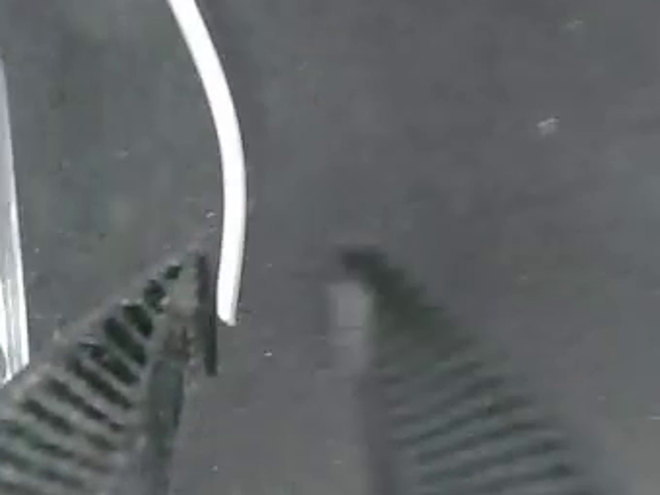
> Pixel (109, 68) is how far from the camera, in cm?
~16.3 centimetres
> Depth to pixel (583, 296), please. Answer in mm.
~197 millimetres
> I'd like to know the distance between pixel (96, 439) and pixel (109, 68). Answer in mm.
~88 millimetres
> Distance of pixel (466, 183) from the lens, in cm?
~18.3 centimetres
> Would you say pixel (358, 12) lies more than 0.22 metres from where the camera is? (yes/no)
No
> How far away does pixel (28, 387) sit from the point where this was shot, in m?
~0.101 metres
